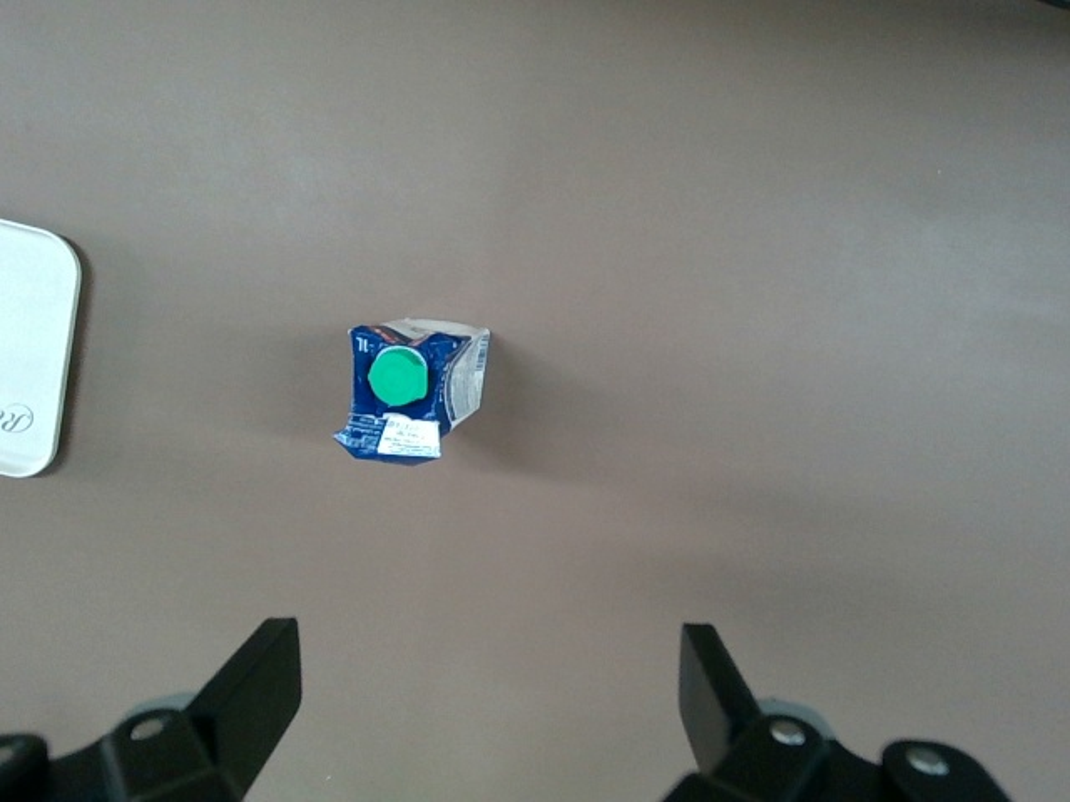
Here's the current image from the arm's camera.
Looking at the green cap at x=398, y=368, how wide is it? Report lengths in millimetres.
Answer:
I'd put it at 34 millimetres.
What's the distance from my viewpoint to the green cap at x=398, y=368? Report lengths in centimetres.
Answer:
Roughly 36.7 centimetres from the viewpoint.
